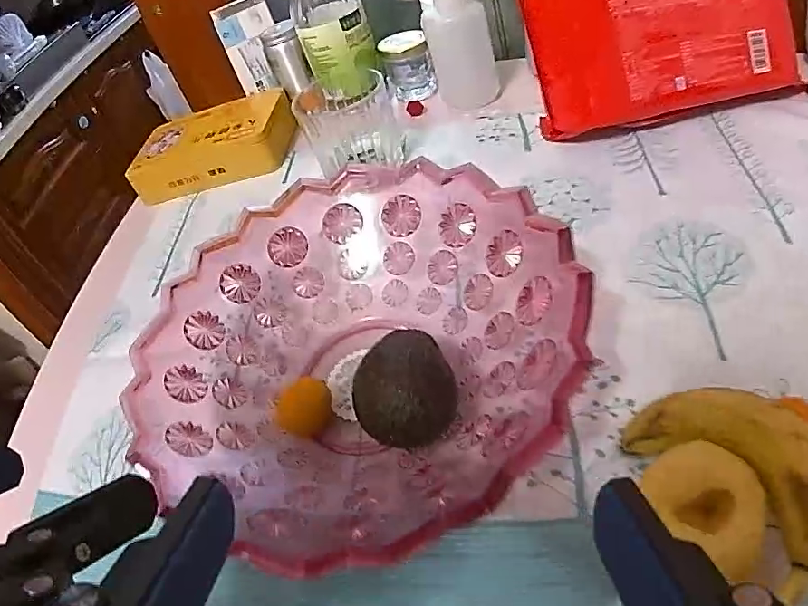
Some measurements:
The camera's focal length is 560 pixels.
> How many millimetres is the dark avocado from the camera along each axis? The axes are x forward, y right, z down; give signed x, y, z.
(277, -4, 28)
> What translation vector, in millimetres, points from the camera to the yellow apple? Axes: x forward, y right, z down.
(204, 125, 75)
